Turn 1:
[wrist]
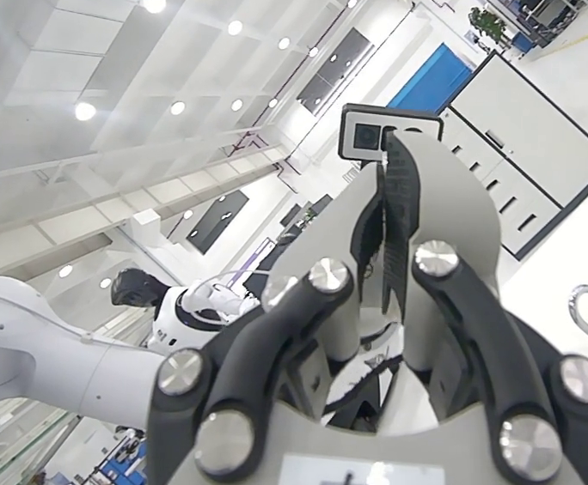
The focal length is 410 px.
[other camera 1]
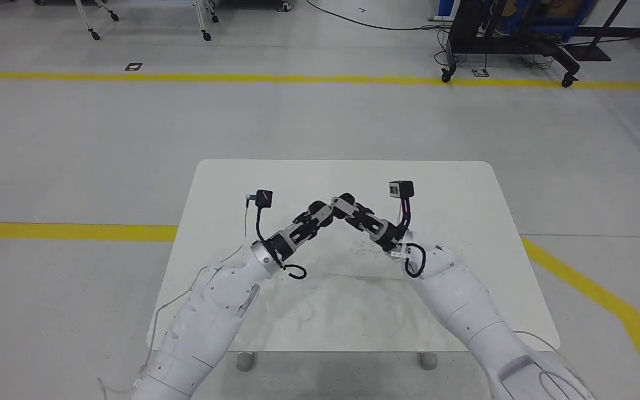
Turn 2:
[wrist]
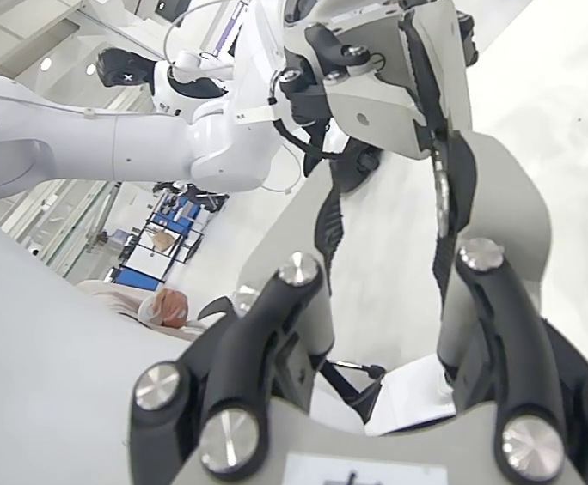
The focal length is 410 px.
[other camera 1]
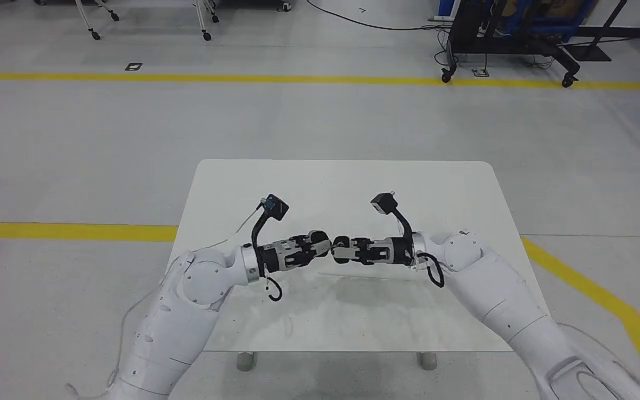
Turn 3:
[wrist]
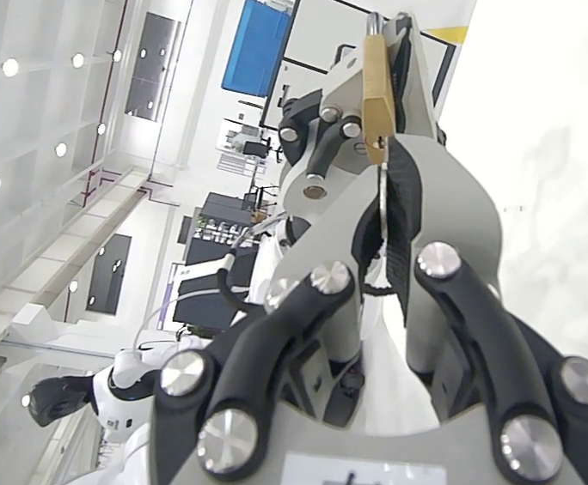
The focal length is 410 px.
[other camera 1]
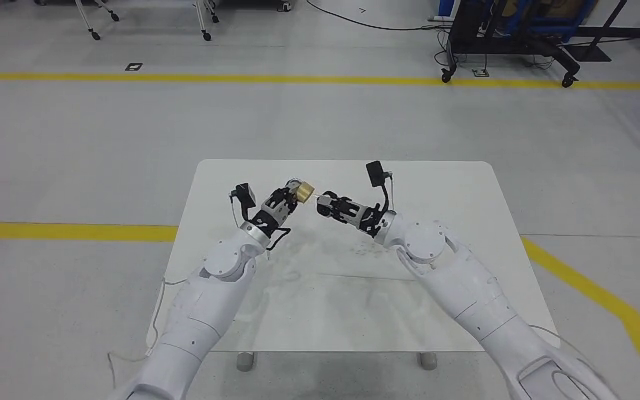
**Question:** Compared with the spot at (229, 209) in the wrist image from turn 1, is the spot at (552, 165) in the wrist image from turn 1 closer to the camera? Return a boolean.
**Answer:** true

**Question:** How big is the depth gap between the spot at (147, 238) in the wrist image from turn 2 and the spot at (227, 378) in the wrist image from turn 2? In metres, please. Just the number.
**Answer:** 4.77

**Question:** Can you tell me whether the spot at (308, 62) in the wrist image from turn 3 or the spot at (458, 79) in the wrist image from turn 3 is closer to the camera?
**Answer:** spot at (458, 79) in the wrist image from turn 3

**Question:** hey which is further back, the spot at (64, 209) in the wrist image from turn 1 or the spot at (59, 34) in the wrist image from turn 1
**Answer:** spot at (64, 209) in the wrist image from turn 1

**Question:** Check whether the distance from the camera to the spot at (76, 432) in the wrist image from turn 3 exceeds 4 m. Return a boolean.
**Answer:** true

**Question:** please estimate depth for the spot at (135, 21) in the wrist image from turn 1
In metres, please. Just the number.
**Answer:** 4.08

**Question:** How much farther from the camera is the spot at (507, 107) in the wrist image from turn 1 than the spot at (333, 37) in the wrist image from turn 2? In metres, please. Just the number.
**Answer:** 1.54

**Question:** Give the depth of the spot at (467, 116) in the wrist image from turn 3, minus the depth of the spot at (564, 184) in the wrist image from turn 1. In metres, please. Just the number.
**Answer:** -1.32

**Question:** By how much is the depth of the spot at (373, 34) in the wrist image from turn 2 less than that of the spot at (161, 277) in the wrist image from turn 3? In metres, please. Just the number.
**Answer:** 6.28

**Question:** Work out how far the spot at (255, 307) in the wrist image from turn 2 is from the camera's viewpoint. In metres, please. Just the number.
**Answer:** 0.09

